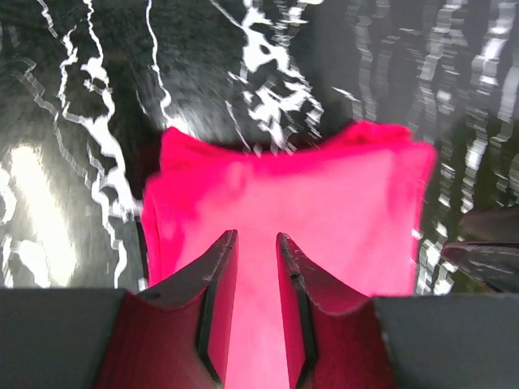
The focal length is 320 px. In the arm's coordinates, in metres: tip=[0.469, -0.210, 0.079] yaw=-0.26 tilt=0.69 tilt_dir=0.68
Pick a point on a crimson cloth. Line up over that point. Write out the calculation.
Crimson cloth: at (345, 196)
Where the gripper would land: (222, 206)
Error right in the picture ≈ 0.088 m
Error up in the picture ≈ -0.004 m
Picture right, in the arm's axes = (cos(yaw), sin(yaw)) = (cos(-0.26), sin(-0.26)) = (0.966, -0.257)
Picture up, in the arm's axes = (-sin(yaw), cos(yaw)) = (0.257, 0.966)
Move = error right × picture right + error up × picture up = 0.088 × (0.966, -0.257) + (-0.004) × (0.257, 0.966) = (0.084, -0.026) m
Target = tip + move = (0.469, -0.210) + (0.084, -0.026) = (0.553, -0.236) m
Distance to move = √(0.084² + (-0.026)²) = 0.088 m
Lined up before moving (within 0.02 m)? 0.088 ≥ 0.02, so no
